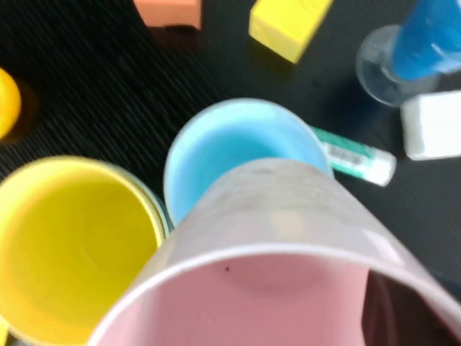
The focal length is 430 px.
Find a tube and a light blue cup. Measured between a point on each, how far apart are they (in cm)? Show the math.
Tube: at (356, 160), depth ≈ 27.4 cm
Light blue cup: at (238, 154), depth ≈ 26.5 cm
Gap across the image ≈ 7.5 cm
Depth gap = 27.4 − 26.5 = 0.9 cm
Distance = √(gap across the image² + depth gap²) = √(7.5² + 0.9²) = 7.6 cm
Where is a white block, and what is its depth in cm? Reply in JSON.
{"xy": [432, 127], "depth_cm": 27.1}
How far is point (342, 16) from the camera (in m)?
0.287
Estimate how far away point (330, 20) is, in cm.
28.6
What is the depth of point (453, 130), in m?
0.271
